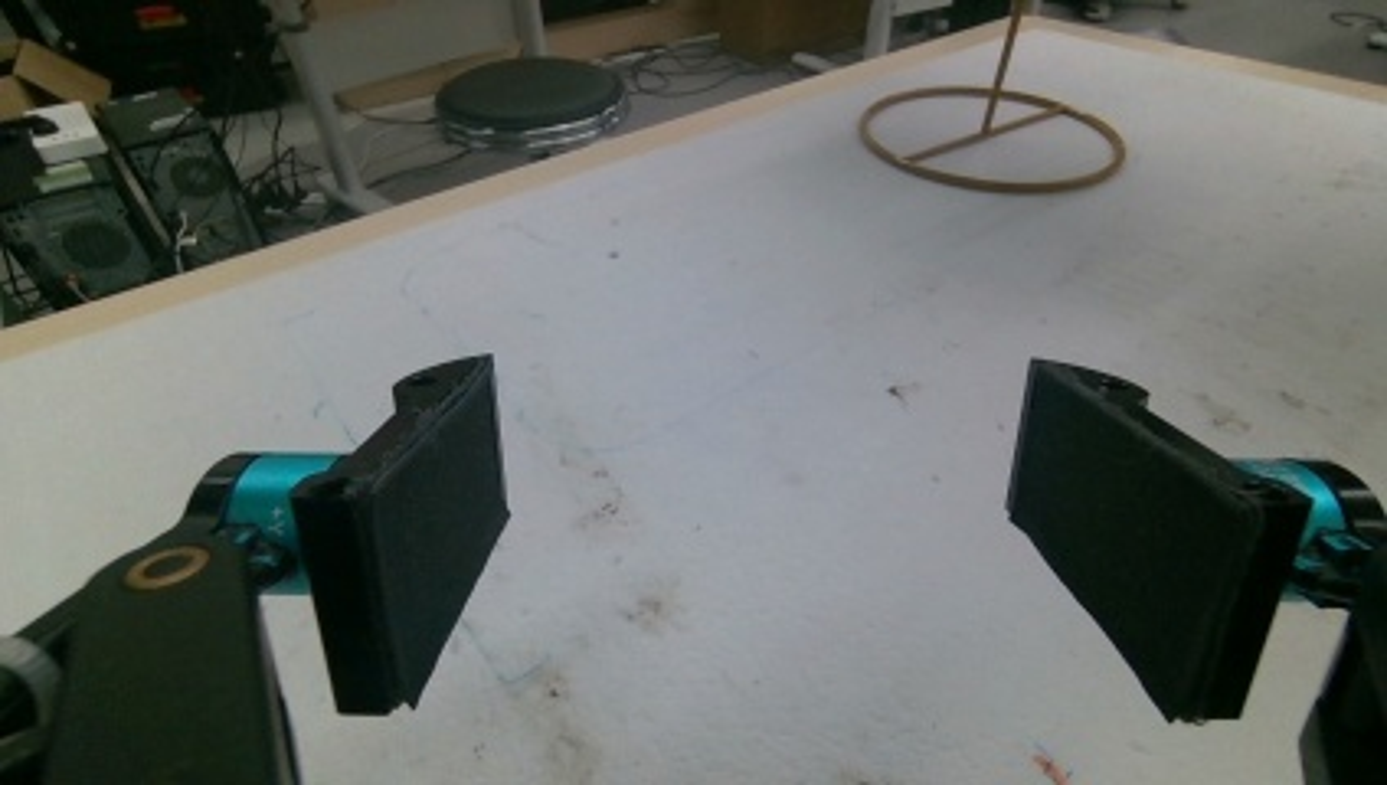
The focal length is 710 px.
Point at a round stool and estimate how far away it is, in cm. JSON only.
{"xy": [531, 103], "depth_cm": 113.6}
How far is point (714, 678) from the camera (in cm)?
18.9
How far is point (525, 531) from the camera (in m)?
0.227
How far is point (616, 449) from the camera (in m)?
0.254
